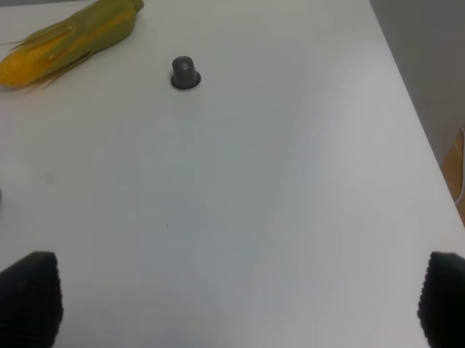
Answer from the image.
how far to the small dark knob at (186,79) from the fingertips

About 16.7 inches from the small dark knob at (186,79).

